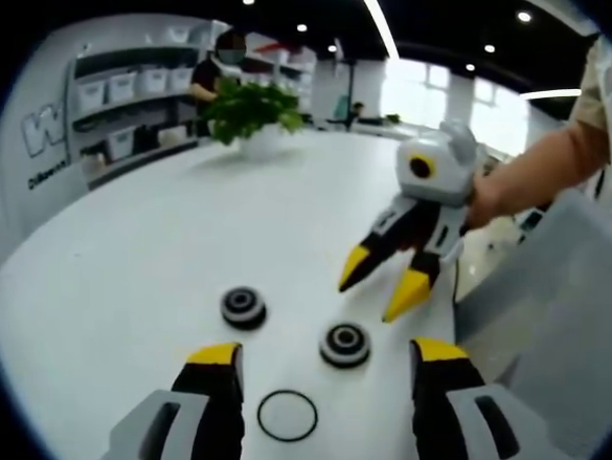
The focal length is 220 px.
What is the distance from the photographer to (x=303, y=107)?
377.5cm

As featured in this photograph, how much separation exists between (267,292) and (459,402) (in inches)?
8.13

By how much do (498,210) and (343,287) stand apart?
0.217 meters

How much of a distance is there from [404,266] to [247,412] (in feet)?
0.791

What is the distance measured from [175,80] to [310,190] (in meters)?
2.091

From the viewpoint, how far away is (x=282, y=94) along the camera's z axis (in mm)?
625

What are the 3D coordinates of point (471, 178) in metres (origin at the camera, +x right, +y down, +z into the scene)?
(0.161, -0.053, 0.172)

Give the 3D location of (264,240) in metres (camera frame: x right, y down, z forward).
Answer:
(-0.059, 0.014, 0.312)

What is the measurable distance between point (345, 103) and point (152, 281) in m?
1.953

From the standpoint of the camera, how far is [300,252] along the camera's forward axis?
290 millimetres

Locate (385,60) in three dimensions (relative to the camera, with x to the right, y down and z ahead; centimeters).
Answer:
(165.9, -380.1, 365.3)

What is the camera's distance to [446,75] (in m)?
3.226

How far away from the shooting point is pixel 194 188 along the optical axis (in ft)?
1.674

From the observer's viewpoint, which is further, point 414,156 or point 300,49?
point 300,49

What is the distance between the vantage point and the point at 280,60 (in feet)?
8.694

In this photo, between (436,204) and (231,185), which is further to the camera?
(231,185)

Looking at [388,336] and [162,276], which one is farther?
[162,276]

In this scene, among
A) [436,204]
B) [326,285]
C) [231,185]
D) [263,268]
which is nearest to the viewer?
[436,204]

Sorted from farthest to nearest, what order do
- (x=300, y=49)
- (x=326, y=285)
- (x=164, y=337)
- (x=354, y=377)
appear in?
(x=300, y=49), (x=326, y=285), (x=164, y=337), (x=354, y=377)

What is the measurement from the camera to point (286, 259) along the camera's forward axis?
0.277 metres

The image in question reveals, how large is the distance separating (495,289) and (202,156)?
1.009 meters

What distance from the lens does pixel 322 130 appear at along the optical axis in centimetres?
169.9

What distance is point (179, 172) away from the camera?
0.660 metres
